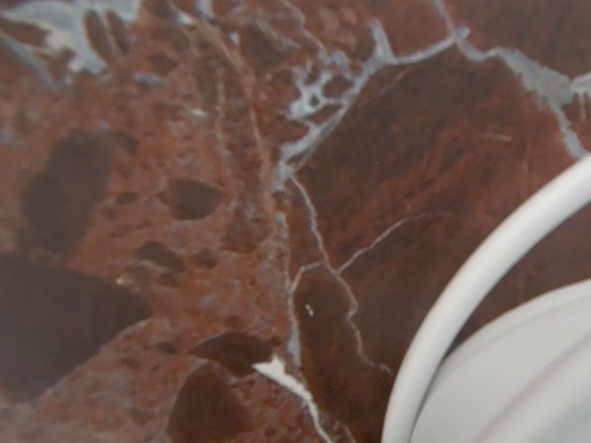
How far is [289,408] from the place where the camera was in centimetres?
9.0

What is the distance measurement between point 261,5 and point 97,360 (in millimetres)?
64

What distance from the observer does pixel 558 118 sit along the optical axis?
0.085 m

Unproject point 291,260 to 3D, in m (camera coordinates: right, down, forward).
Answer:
(0.000, 0.007, 0.085)

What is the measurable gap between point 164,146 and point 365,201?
1.41 inches

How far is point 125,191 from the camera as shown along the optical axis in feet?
0.267

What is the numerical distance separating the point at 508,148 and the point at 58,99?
0.080 meters

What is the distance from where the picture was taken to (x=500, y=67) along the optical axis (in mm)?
82

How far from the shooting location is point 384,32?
80mm

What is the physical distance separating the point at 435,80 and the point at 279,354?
0.058 meters

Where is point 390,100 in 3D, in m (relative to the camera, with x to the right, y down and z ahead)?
(0.019, -0.021, 0.082)

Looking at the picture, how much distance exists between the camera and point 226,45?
0.259 feet

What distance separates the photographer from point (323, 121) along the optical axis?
0.082m

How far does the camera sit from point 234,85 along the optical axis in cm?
8.0

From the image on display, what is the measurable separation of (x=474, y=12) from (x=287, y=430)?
0.086 metres

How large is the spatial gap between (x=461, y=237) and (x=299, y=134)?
38mm

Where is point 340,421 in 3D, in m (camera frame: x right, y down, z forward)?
(0.010, 0.040, 0.091)

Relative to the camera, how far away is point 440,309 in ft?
0.286
